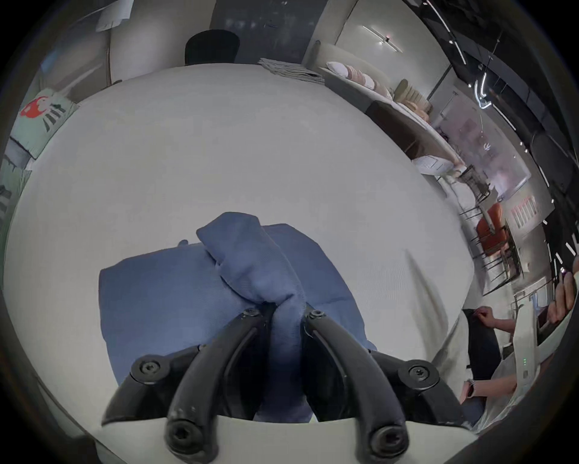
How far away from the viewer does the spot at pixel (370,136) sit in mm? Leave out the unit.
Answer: 444
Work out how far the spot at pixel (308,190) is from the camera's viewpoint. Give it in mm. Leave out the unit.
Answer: 233
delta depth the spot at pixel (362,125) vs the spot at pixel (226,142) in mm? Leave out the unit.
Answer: 241
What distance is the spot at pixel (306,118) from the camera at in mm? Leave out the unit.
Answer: 367
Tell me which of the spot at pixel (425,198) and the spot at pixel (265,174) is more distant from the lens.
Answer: spot at pixel (425,198)
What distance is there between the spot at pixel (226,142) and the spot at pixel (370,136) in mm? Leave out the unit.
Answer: 433
